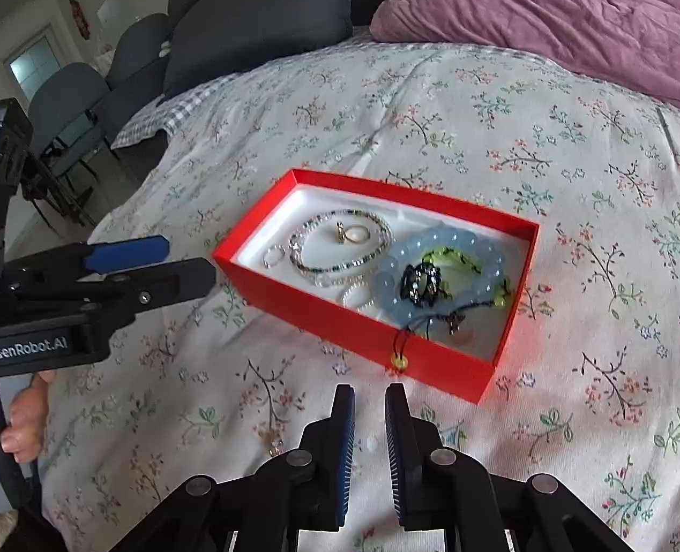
From the viewpoint of this photo, pixel (535,70) is 305 millimeters away.
Pixel (536,306) appears at a camera distance of 183 millimeters.
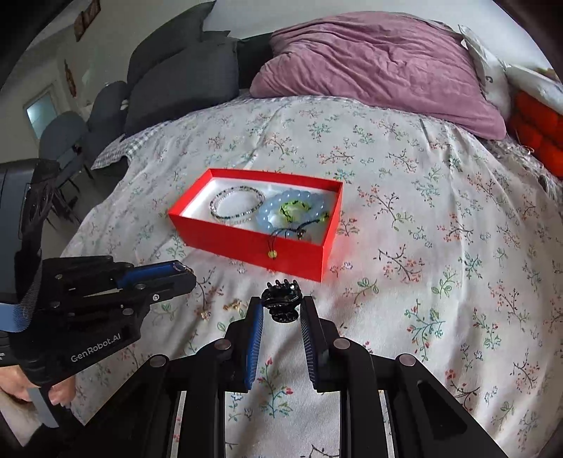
From the viewpoint of this photo, pixel (422,199) is 248 millimeters away.
Pixel (416,323) appears at a camera distance of 162 millimeters.
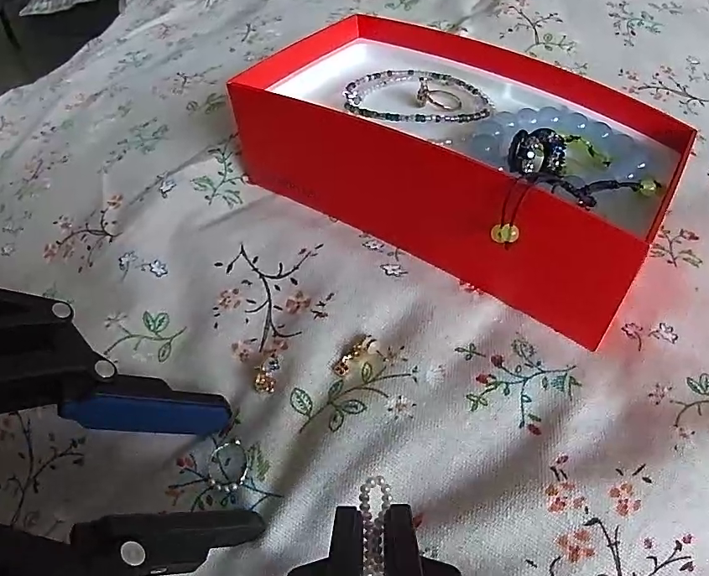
From the viewpoint of this photo, pixel (608,517) is 128 millimeters away.
Pixel (148,532) appears at a camera distance of 120 millimeters.
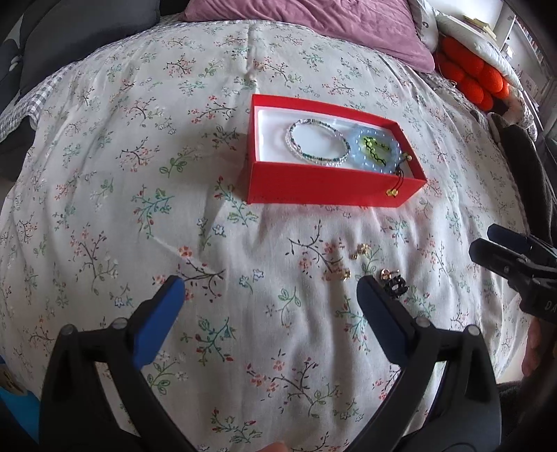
From the viewpoint of this photo, pixel (131,258) is 154 millimeters away.
Pixel (360,212) appears at a camera distance of 208 millimeters.
